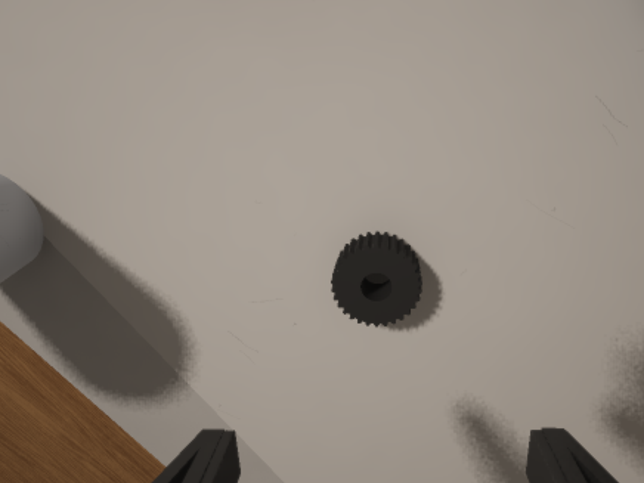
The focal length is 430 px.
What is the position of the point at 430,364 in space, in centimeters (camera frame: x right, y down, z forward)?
(5.6, 6.2, 21.4)

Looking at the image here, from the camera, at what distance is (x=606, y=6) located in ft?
0.49

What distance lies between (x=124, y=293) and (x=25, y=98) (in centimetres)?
9.5

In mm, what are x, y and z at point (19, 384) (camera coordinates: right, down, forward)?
(-906, 436, 1435)

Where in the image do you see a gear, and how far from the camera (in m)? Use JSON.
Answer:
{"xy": [371, 294], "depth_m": 0.192}

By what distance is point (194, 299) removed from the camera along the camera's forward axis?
22.1 centimetres

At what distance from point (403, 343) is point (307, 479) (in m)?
0.11

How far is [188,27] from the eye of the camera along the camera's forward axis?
177 millimetres

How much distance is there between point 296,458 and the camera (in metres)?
0.25

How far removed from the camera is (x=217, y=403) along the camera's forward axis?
243 millimetres

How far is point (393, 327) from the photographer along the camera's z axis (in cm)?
21.0

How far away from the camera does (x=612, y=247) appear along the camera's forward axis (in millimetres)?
179

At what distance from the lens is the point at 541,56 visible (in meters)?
0.16
